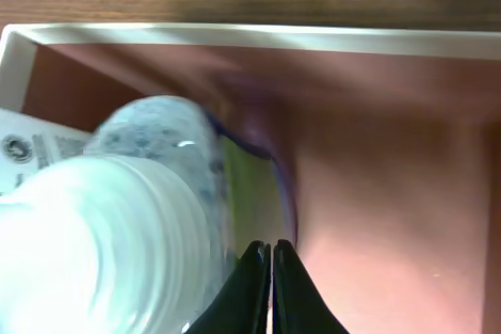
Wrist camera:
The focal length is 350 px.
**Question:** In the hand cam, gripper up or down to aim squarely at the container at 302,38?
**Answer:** Up.

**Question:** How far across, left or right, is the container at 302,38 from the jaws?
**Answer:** Right: 1.0cm.

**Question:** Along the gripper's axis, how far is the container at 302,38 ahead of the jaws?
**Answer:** 3.2cm.

